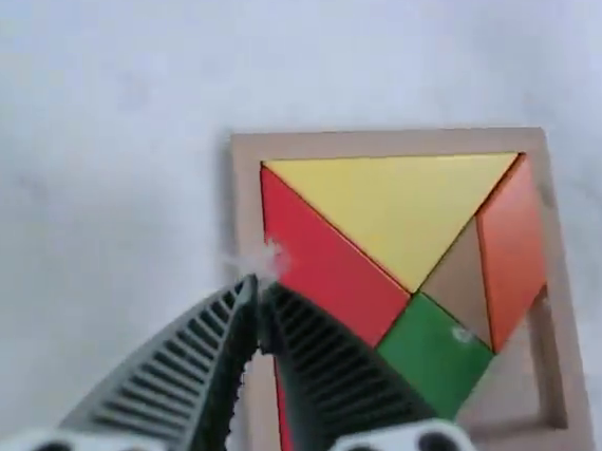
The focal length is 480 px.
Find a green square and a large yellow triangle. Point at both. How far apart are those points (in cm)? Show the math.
Green square: at (432, 346), depth ~ 15.7 cm
Large yellow triangle: at (397, 199), depth ~ 16.2 cm
Difference across the image ~ 5.0 cm
Depth difference = 16.2 - 15.7 = 0.5 cm
Straight-line distance = sqrt(difference across the image**2 + depth difference**2) = sqrt(5.0**2 + 0.5**2) = 5.0 cm
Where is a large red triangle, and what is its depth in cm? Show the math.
Position in the image: (326, 263)
Edge pixels: (264, 216), (389, 327)
Size in the image = sqrt((389 - 264)**2 + (327 - 216)**2) = 167 px
Real size ~ 5.4 cm
Depth = focal length * real size / size in the image = 480 * 5.4 / 167 = 15.5 cm
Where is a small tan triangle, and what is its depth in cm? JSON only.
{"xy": [465, 278], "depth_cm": 16.2}
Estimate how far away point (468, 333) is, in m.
0.160
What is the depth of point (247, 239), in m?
0.153
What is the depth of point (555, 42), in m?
0.195
